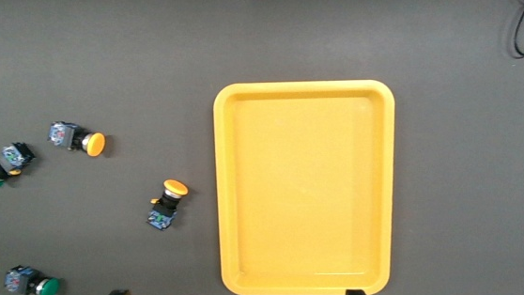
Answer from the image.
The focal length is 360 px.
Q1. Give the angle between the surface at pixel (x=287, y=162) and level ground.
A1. 1 degree

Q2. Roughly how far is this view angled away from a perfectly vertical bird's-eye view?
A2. 5 degrees

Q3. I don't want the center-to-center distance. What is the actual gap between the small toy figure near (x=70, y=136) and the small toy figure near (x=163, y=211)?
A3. 0.109 m

